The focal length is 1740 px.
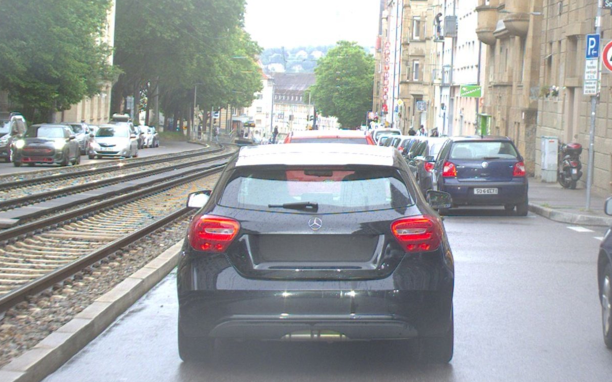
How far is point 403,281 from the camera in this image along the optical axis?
1049cm

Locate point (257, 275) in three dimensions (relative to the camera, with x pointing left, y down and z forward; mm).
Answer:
(287, 503, 10435)

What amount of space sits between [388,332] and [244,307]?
877mm

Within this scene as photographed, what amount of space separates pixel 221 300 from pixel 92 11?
67.2 meters

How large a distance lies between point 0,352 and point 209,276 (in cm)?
187

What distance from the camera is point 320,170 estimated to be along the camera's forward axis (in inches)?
417

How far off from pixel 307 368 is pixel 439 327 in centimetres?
86

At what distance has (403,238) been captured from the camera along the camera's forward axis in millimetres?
10472

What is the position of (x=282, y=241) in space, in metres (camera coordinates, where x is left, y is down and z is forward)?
(0.14, 0.30, 10.49)

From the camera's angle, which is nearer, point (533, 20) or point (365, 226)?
point (365, 226)

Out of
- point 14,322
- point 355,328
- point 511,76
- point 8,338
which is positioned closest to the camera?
point 355,328

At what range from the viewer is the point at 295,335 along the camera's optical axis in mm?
10364

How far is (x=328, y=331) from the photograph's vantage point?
10402 millimetres

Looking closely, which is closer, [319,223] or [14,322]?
[319,223]

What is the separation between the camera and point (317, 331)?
1044cm

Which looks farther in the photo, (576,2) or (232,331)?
(576,2)

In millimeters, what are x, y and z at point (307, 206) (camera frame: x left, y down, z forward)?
(-10, 90, 10431)

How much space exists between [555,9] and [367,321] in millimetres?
46217

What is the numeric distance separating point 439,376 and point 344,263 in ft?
3.02

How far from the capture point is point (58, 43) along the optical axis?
2853 inches

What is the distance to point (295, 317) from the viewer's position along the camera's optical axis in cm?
1040

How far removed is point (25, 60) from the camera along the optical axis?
71178mm

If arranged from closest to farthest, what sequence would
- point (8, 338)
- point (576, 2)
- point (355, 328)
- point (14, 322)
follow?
point (355, 328) < point (8, 338) < point (14, 322) < point (576, 2)
